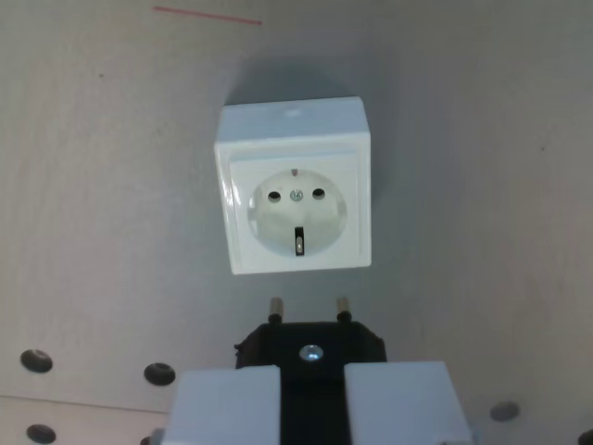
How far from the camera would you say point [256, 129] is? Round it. 23 cm.
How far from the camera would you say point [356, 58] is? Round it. 24 cm.
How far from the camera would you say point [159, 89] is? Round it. 25 cm.
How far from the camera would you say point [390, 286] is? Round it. 30 cm.
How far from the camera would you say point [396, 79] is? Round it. 25 cm.
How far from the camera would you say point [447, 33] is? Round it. 24 cm.
